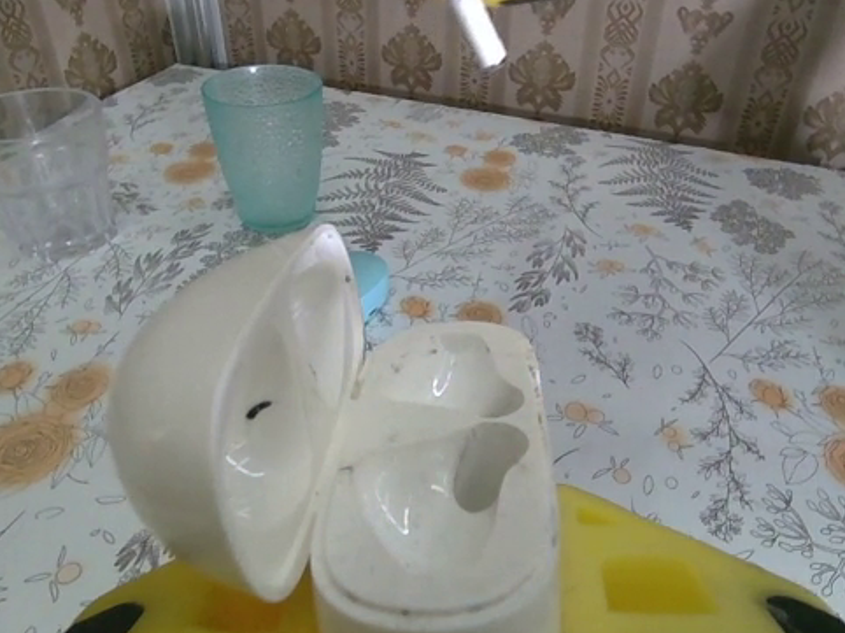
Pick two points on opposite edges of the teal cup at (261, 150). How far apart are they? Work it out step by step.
Real span ≈ 6.9 cm
Endpoints: (217, 153), (323, 146)
Span in pixels = √((323 - 217)² + (153 - 146)²) = 106 px
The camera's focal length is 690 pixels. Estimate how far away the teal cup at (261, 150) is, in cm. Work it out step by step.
Depth = focal length × real span / span in pixels = 690 × 6.9 / 106 = 44.9 cm
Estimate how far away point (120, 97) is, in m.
0.68
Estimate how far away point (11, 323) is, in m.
0.39
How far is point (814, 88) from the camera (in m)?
0.61
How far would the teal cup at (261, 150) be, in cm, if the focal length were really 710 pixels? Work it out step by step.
Depth = focal length × real span / span in pixels = 710 × 6.9 / 106 = 46.2 cm
